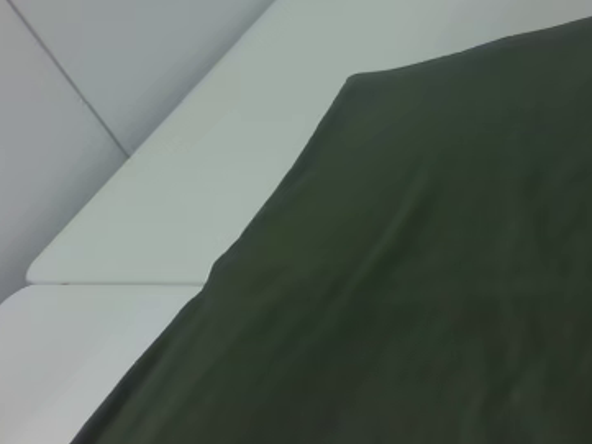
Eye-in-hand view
Prompt: The surface at (138,138) and the surface at (159,176): distance in meters?
Response: 0.136

Prompt: I'd like the distance from the camera to the surface at (159,176). (Unit: meters)
Response: 0.874

Prompt: how far between the surface at (430,45) and the surface at (394,154)
(Unit: meters)
Response: 0.148

Prompt: Estimate depth: the surface at (450,258). (Unit: meters)
Response: 0.527

